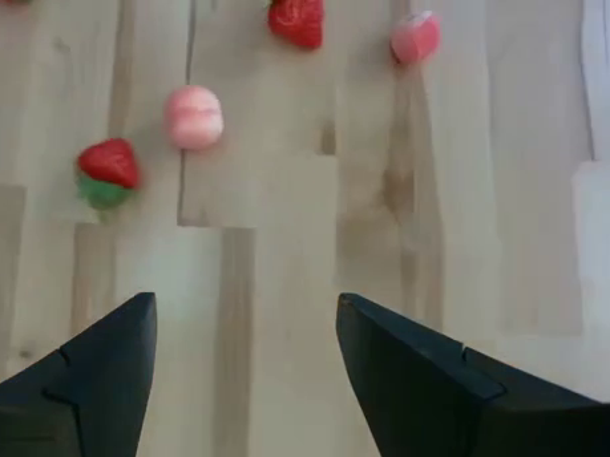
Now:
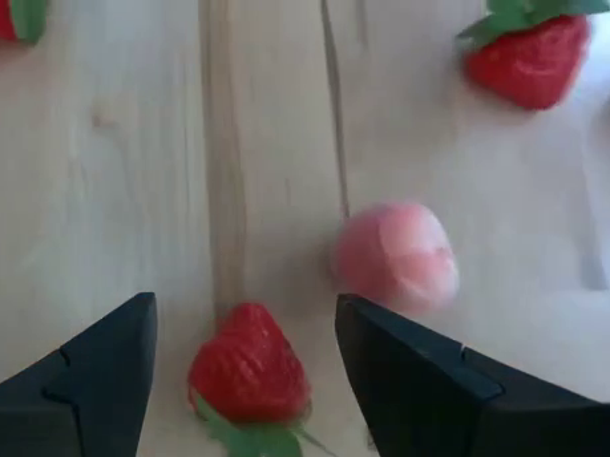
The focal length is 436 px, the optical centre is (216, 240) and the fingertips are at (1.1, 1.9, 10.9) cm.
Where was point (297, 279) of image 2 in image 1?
[151, 135]
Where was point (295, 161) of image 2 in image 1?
[161, 73]
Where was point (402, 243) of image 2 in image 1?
[184, 103]
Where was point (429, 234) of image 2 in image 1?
[204, 102]
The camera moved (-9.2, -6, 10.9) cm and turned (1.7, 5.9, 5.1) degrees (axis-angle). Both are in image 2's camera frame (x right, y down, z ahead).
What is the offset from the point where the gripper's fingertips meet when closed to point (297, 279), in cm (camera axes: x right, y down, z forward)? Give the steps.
Match in image 1: (151, 135)
Lens distortion: small
Without the rotation = (151, 135) rotated by (-1.7, -5.9, -5.1) degrees = (96, 155)
Shift in x = 96 − 297 = -201 px
Pixels from centre = 96 − 216 = -120 px
Depth = (focal length × move right − pixels from centre × move ahead) / shift = (436 × (-9.2) − (-120) × 10.9) / (-201) = (-4011.2 − (-1308)) / (-201) = -2703.2 / (-201) = 13.4 cm
Right of the camera = (x − centre x) × depth / focal length = (297 − 216) × 13.4 / 436 = 2.5 cm
Down from the camera = (y − centre y) × depth / focal length = (279 − 240) × 13.4 / 436 = 1.2 cm
Offset = (right, down, depth) − fingertips = (2.5, 1.2, 13.4) − (1.1, 1.9, 10.9) = (1.4, -0.7, 2.5) cm
Between the fingers? no
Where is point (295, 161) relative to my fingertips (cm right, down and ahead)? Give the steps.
Match in image 1: (161, 73)
Lens distortion: small
Without the rotation = (161, 73) rotated by (-1.7, -5.9, -5.1) degrees = (101, 92)
Shift in x = 101 − 295 = -194 px
Pixels from centre = 101 − 216 = -115 px
Depth = (focal length × move right − pixels from centre × move ahead) / shift = (436 × (-9.2) − (-115) × 10.9) / (-194) = (-4011.2 − (-1253.5)) / (-194) = -2757.7 / (-194) = 14.2 cm
Right of the camera = (x − centre x) × depth / focal length = (295 − 216) × 14.2 / 436 = 2.6 cm
Down from the camera = (y − centre y) × depth / focal length = (161 − 240) × 14.2 / 436 = -2.6 cm
Offset = (right, down, depth) − fingertips = (2.6, -2.6, 14.2) − (1.1, 1.9, 10.9) = (1.5, -4.5, 3.3) cm
Between the fingers? no
